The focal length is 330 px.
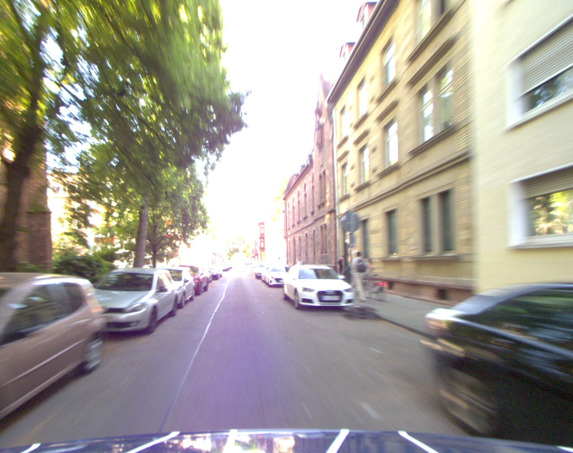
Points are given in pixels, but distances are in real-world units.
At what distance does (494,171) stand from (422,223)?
11.1 feet

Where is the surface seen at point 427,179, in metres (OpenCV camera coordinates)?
(4.34, -1.40, 11.58)

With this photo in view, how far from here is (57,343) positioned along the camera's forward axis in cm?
336

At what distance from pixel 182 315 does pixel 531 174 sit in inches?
378

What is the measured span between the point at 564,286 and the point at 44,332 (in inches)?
346

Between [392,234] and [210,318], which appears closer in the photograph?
[210,318]

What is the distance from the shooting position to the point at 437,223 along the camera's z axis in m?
11.1

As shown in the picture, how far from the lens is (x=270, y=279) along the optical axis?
20.7 meters

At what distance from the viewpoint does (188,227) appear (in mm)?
26677

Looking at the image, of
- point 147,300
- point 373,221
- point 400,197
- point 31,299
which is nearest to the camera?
point 31,299

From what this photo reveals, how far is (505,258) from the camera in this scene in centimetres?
846

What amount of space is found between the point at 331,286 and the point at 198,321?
14.2 feet

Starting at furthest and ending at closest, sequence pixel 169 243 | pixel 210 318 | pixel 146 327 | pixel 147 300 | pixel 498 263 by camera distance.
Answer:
1. pixel 169 243
2. pixel 210 318
3. pixel 498 263
4. pixel 147 300
5. pixel 146 327

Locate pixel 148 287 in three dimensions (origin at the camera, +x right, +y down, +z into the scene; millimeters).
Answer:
(-4169, 1818, 9227)

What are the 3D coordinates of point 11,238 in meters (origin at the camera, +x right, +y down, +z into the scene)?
(-8.42, 0.32, 8.88)

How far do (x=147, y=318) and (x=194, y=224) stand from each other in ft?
52.8

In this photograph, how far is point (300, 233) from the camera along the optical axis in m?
33.9

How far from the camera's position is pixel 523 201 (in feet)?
27.1

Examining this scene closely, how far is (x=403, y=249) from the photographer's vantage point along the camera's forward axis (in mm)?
13356

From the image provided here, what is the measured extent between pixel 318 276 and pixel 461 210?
5914mm

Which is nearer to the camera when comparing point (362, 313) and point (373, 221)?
point (362, 313)

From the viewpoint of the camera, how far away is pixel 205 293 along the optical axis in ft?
58.0

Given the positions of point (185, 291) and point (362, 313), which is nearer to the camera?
point (362, 313)
